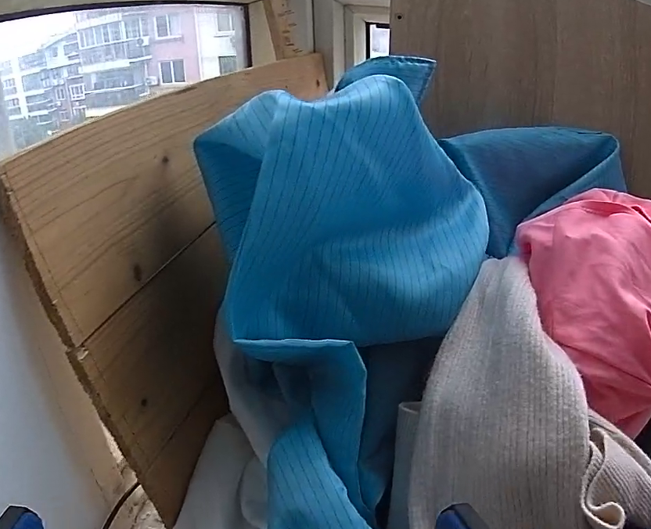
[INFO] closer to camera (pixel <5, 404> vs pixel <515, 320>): Pixel <5, 404>
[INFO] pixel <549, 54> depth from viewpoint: 423 mm
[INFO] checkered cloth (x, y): Not in view
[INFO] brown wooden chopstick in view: Nope
